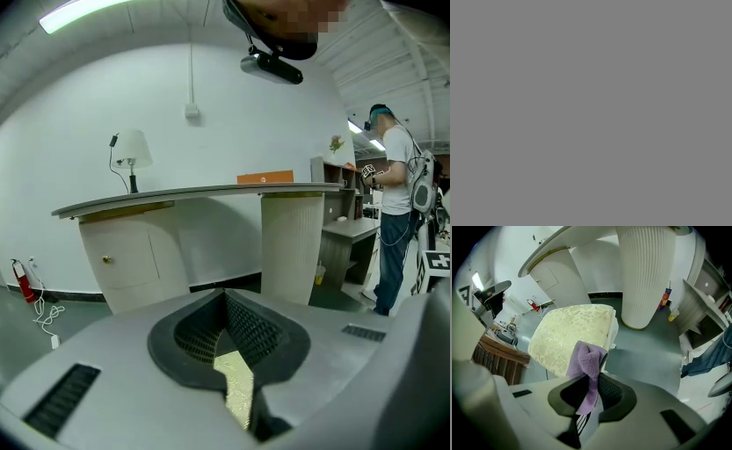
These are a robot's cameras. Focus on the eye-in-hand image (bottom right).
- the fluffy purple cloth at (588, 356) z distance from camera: 0.096 metres
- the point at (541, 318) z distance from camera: 1.251 metres
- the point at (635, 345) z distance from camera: 0.502 metres
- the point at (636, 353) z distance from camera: 0.478 metres
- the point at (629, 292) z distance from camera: 0.334 metres
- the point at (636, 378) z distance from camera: 0.398 metres
